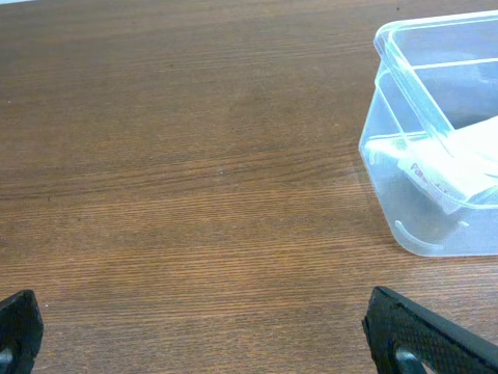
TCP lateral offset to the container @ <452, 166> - 120 millimetres to the right.
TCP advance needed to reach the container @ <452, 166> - 80 millimetres.
